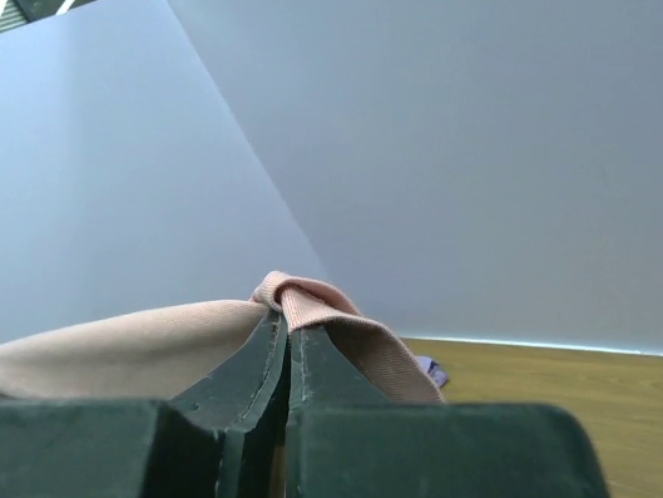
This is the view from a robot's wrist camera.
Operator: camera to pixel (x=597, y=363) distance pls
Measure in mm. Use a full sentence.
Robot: In this image, the depth of pixel (x=597, y=363) is roughly 837 mm.
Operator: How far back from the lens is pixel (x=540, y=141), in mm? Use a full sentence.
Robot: Pixel (x=540, y=141) appears at a camera distance of 712 mm.
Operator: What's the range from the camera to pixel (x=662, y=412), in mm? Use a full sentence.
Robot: From the lens, pixel (x=662, y=412) is about 711 mm away.
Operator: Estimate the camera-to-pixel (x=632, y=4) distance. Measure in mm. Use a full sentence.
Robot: From the lens, pixel (x=632, y=4) is about 558 mm away.
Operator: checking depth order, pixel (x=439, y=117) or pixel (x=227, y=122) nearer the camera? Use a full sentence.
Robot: Of pixel (x=439, y=117) and pixel (x=227, y=122), the lower depth value goes to pixel (x=439, y=117).
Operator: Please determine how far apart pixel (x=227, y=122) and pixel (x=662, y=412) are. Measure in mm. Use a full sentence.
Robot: The distance of pixel (x=227, y=122) from pixel (x=662, y=412) is about 923 mm.
